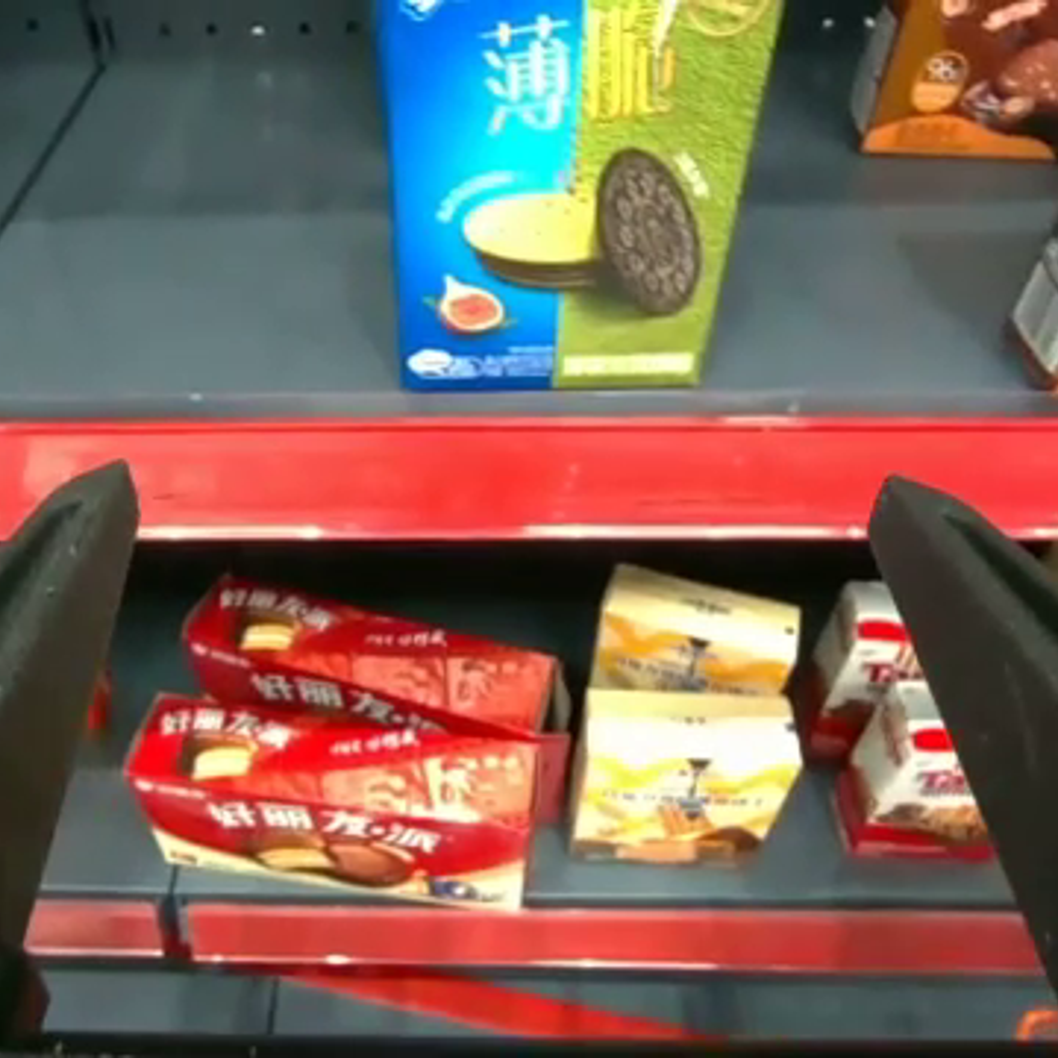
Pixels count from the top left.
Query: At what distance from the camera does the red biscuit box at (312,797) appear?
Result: about 54.1 centimetres
